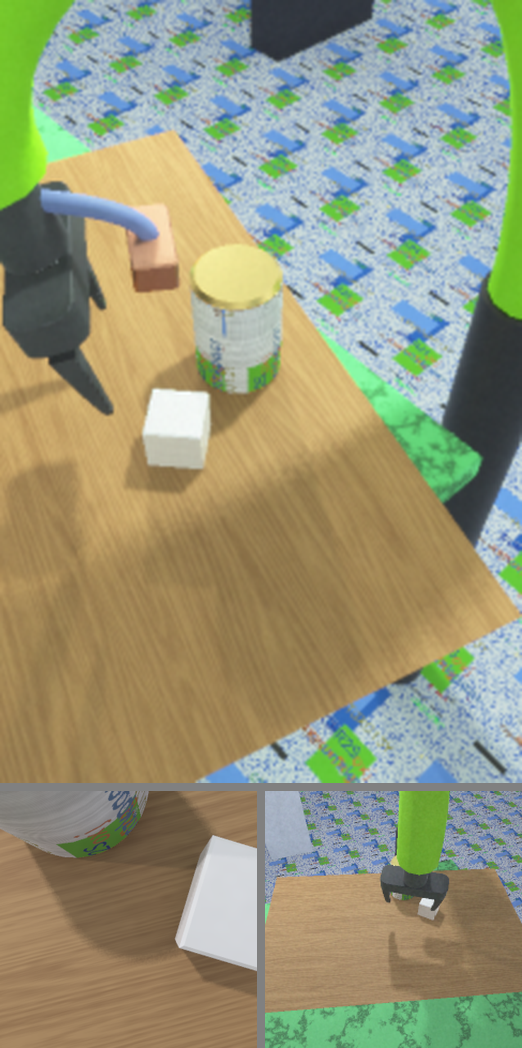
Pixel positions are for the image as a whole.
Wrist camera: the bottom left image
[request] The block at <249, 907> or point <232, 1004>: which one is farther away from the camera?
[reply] point <232, 1004>
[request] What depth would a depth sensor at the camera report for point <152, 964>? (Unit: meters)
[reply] 0.169
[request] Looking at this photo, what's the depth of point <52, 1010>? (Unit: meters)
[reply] 0.175
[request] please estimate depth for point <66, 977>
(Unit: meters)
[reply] 0.174
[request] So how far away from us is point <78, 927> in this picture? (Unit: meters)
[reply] 0.172
